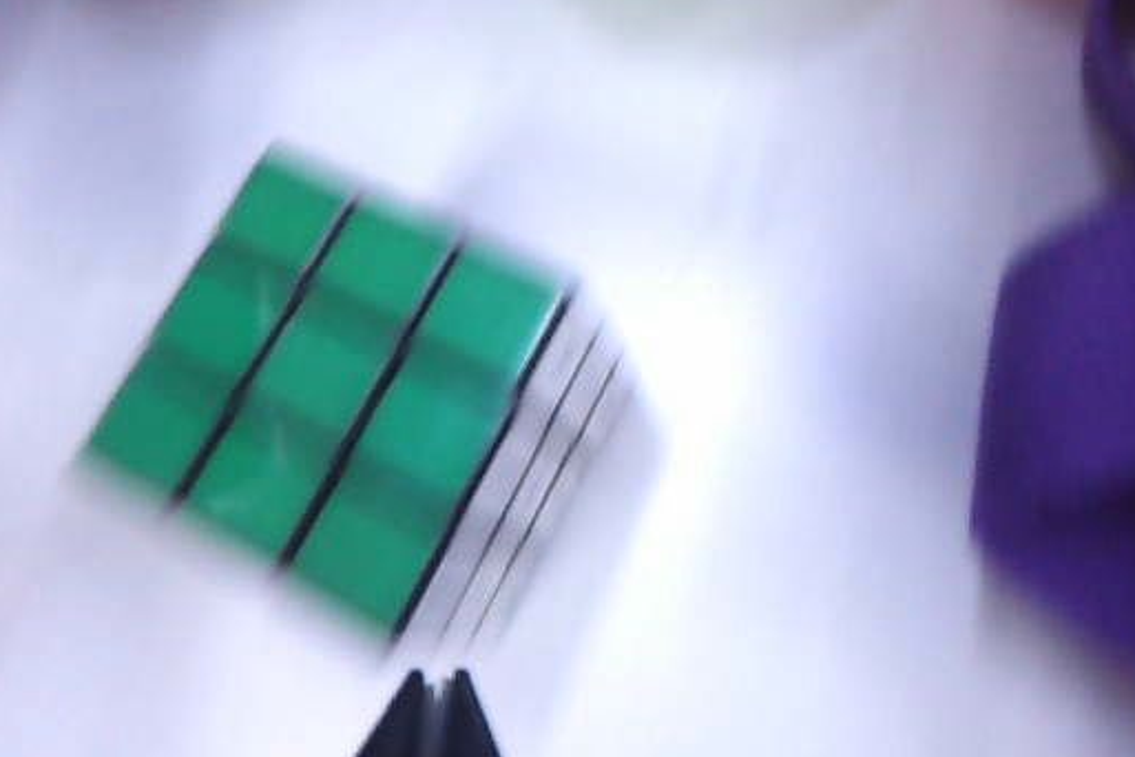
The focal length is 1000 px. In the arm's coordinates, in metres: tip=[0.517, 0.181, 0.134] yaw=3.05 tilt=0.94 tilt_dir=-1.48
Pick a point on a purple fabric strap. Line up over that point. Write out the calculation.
Purple fabric strap: at (1100, 468)
Going straight down, the gripper lands at: (603, 689)
Error right in the image ≈ 0.071 m
Error up in the image ≈ 0.027 m
Image right, in the arm's axes = (cos(yaw), sin(yaw)) = (cos(3.05), sin(3.05)) = (-0.996, 0.091)
Image up, in the arm's axes = (-sin(yaw), cos(yaw)) = (-0.091, -0.996)
Move = error right * image right + error up * image up = 0.071 * (-0.996, 0.091) + 0.027 * (-0.091, -0.996) = (-0.073, -0.020) m
Goal = tip + move = (0.517, 0.181) + (-0.073, -0.020) = (0.444, 0.161) m
Distance to move = sqrt((-0.073)^2 + (-0.020)^2) = 0.076 m
Lined up before the move (within 0.02 m)? 0.076 >= 0.02, so no
